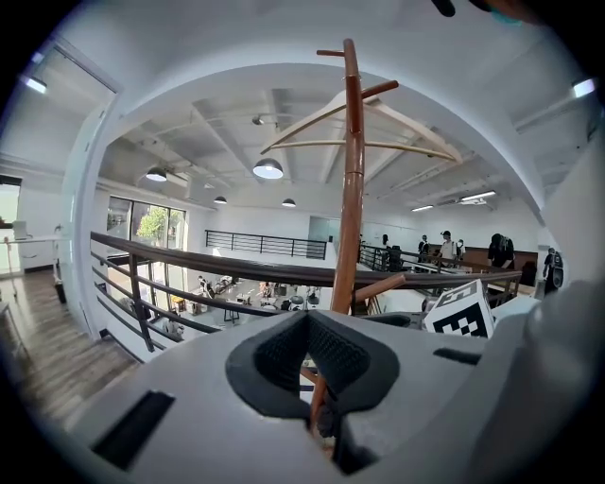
Q1. Which one is closer up, the surface at <245, 265> or the surface at <211, 127>?
A1. The nearer one is the surface at <245, 265>.

Q2. Which one is closer up, the pole at <351, 189> or the surface at <324, 337>?
A2. The nearer one is the surface at <324, 337>.

Q3. Which one is closer up, the surface at <355, 231> or the surface at <294, 273>?
A3. The nearer one is the surface at <355, 231>.

Q4. Which one is closer up, the surface at <278, 138> or the surface at <263, 277>?
A4. The nearer one is the surface at <278, 138>.

Q5. Now find how far the pole at <351, 189> is from the surface at <211, 127>. A rough figure will do.
A5. About 153 inches apart.

